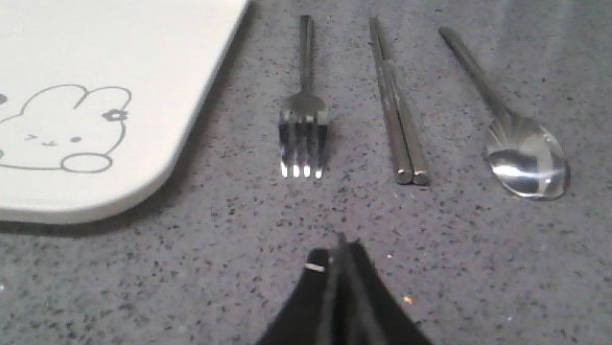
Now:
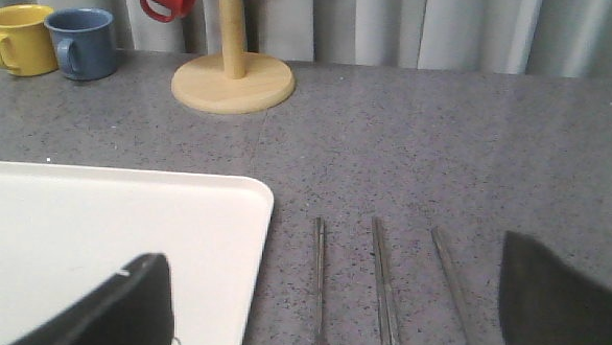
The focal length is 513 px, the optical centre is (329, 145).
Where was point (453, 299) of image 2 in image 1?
[468, 75]
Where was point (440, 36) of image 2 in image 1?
out of view
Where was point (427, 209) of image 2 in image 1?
[433, 16]
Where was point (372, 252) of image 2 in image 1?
[369, 42]
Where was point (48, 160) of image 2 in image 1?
out of view
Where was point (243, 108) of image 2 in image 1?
out of view
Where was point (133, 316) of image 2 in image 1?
on the gripper
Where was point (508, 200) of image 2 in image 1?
[525, 12]
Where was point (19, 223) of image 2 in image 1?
out of view
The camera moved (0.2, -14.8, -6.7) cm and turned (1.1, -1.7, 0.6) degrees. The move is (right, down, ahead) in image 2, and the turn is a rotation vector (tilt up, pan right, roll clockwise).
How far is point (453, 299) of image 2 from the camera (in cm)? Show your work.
Same point in image 1: (468, 75)
Lens distortion: small
With the camera's turn undone = (468, 75) rotated by (-1.1, 1.7, -0.6) degrees = (483, 83)
Parallax in y = 83 − 299 = -216 px
Pixels from centre = 83 − 145 = -62 px
Depth = (focal length × move down − pixels from centre × move ahead) / parallax = (513 × (-14.8) − (-62) × (-6.7)) / (-216) = (-7592.4 − 415.4) / (-216) = -8007.8 / (-216) = 37.1 cm
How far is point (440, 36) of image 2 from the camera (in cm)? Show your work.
Same point in image 1: out of view, so can't triangulate
Estimated depth ≈ 68.1 cm
